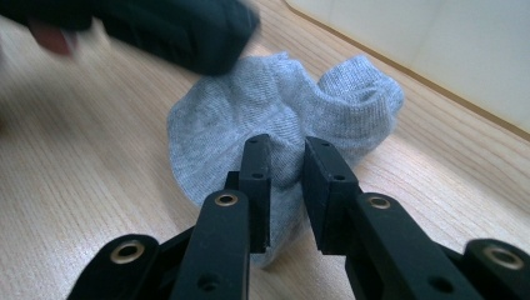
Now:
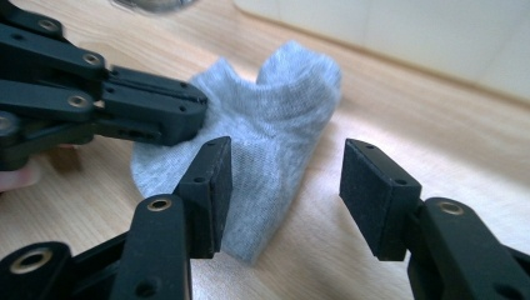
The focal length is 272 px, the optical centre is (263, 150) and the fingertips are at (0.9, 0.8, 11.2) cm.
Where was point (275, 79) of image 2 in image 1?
[335, 90]
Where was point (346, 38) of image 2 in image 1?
[395, 54]
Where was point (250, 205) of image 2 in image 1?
[277, 202]
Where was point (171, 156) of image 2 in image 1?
[212, 145]
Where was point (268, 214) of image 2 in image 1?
[293, 212]
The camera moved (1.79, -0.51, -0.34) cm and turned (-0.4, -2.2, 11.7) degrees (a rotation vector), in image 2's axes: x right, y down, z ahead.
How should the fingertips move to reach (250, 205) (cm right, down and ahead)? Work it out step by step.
In image 1: (277, 202)
Lens distortion: small
With the camera's turn undone = (277, 202) rotated by (0.4, 2.2, -11.7) degrees = (297, 195)
Shift in x = 297 - 250 = 47 px
Pixels from centre = 297 - 263 = 34 px
Depth = (focal length · move right - pixels from centre · move ahead) / shift = (272 · 1.79 - 34 · (-0.34)) / 47 = (486.88 - (-11.56)) / 47 = 498.44 / 47 = 10.6 cm
Right of the camera = (x - centre x) · depth / focal length = (250 - 263) · 10.6 / 272 = -0.5 cm
Down from the camera = (y - centre y) · depth / focal length = (205 - 150) · 10.6 / 272 = 2.1 cm
Offset = (right, down, depth) - fingertips = (-0.5, 2.1, 10.6) - (0.9, 0.8, 11.2) = (-1.4, 1.3, -0.6) cm
Between the fingers? maybe
